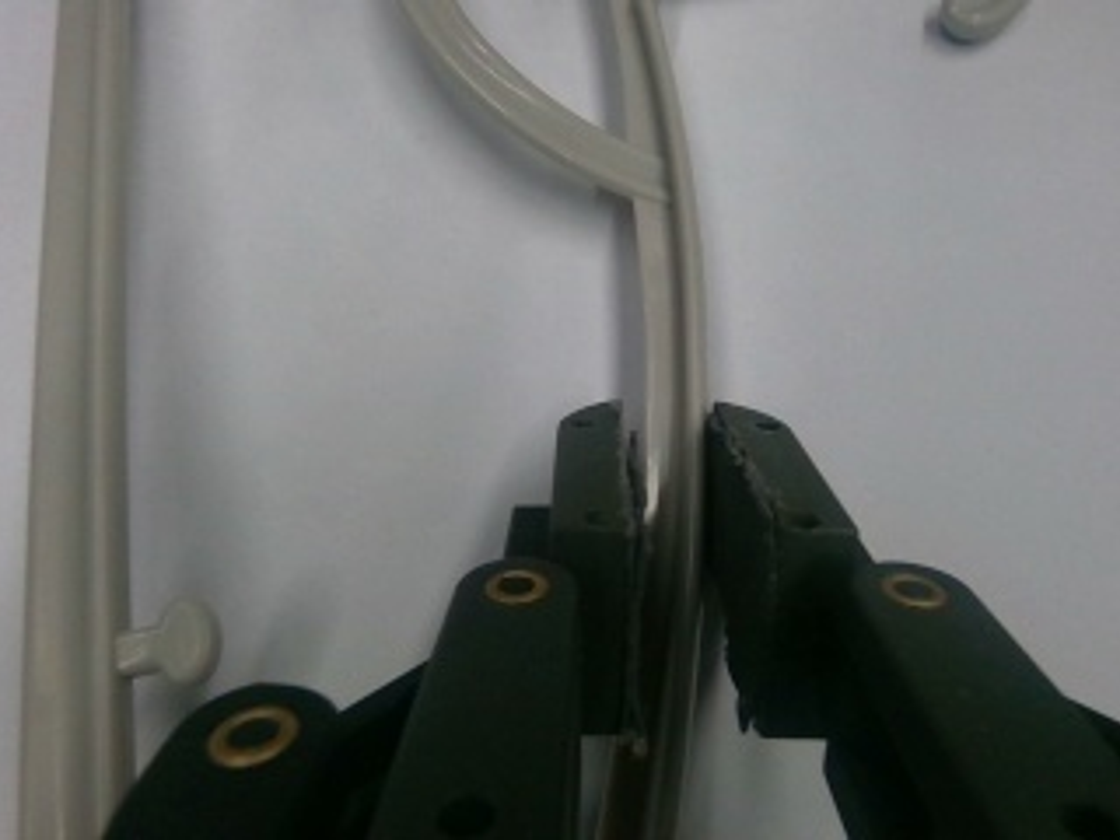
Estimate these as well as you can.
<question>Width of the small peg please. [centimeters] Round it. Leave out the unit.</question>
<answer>1</answer>
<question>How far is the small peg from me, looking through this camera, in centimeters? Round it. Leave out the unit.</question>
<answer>8</answer>
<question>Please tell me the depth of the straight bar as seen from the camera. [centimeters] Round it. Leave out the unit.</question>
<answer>9</answer>
